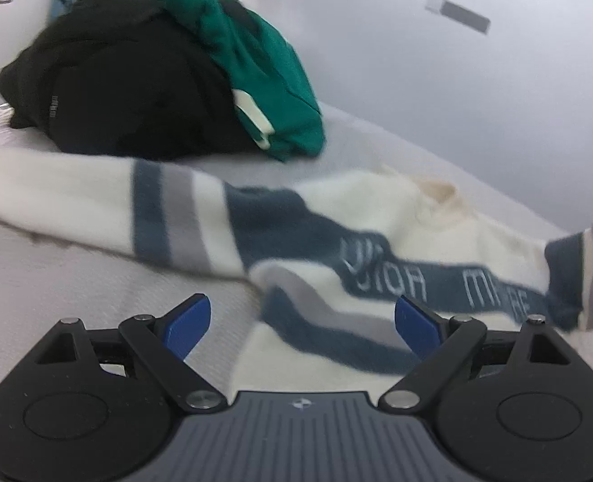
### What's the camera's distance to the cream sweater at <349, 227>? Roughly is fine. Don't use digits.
Fifteen inches.

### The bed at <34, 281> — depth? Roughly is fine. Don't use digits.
Nine inches.

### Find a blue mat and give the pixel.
No blue mat in this image.

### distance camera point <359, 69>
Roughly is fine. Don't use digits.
Sixty-three inches.

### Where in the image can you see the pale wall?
<462, 87>

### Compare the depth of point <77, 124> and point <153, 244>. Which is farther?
Point <77, 124>.

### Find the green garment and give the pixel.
<268, 74>

